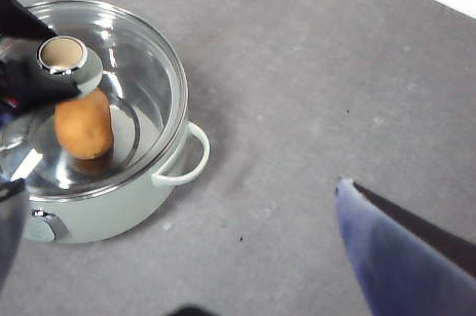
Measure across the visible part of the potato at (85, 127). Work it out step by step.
True size ≈ 6.0 cm
Edges: (57, 138), (110, 118)
Apparent size = √((110 − 57)² + (138 − 118)²) = 57 px
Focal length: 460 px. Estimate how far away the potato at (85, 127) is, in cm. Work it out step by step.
Distance from the camera = focal length × true size / apparent size = 460 × 6.0 / 57 = 48.4 cm
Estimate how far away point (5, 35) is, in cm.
43.0
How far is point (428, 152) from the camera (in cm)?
60.6
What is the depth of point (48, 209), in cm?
41.6
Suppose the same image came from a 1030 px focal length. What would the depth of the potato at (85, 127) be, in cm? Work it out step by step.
Distance from the camera = focal length × true size / apparent size = 1030 × 6.0 / 57 = 108.4 cm
